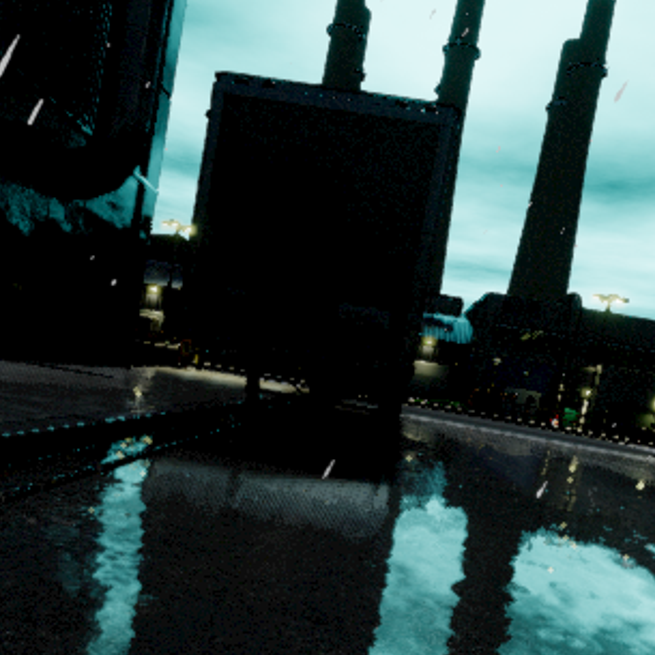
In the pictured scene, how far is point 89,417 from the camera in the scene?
6379 millimetres

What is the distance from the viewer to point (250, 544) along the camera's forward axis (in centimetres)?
395

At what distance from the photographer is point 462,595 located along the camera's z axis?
3.61 metres

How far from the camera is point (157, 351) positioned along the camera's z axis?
26402 millimetres

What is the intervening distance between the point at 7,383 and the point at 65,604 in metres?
6.74

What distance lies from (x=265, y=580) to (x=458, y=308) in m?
67.4

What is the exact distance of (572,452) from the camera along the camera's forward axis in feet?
70.1

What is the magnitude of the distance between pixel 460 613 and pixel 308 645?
106 cm

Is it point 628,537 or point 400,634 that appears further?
point 628,537

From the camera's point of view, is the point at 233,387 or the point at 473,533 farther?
the point at 233,387

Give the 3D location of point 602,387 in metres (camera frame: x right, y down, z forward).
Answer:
(20.06, 4.63, 49.59)

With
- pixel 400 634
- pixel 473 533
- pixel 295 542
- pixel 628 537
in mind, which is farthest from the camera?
pixel 628 537

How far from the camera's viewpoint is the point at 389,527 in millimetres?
5113

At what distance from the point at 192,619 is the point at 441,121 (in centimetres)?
613

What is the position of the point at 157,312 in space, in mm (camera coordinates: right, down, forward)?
(-15097, -908, 62448)

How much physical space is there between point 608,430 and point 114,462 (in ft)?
163

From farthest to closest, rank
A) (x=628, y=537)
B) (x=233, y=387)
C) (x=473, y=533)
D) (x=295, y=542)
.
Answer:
(x=233, y=387)
(x=628, y=537)
(x=473, y=533)
(x=295, y=542)

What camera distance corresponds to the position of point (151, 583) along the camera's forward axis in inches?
118

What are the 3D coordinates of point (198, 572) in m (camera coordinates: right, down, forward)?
(-0.64, 1.22, 3.27)

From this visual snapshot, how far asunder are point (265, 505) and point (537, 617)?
2.33 m

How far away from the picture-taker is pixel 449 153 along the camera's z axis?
24.8 ft

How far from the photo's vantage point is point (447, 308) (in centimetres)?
6946

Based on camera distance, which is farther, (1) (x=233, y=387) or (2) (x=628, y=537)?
(1) (x=233, y=387)
